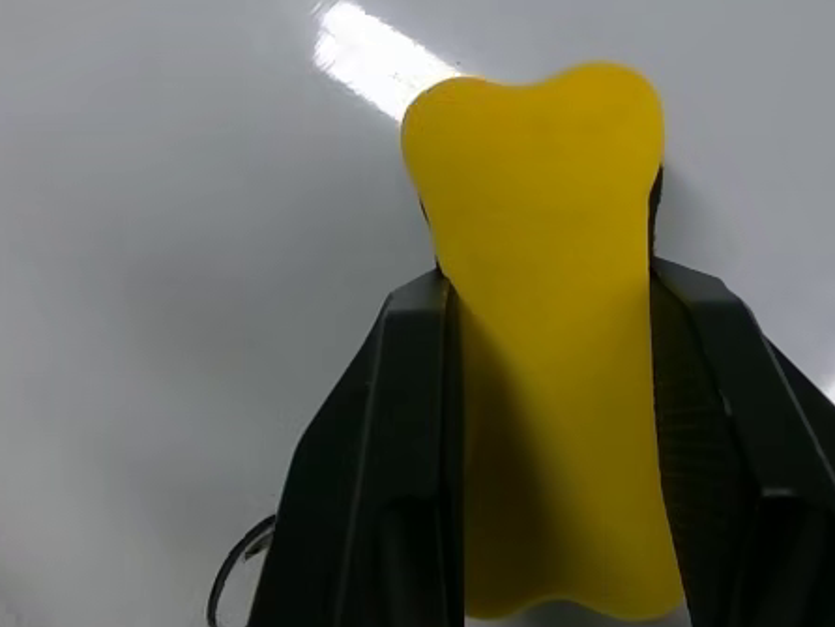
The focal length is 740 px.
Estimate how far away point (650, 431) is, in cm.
9.0
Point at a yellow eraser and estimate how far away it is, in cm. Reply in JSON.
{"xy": [542, 188], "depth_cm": 9.6}
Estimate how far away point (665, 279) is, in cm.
8.9
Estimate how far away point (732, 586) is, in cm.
6.7
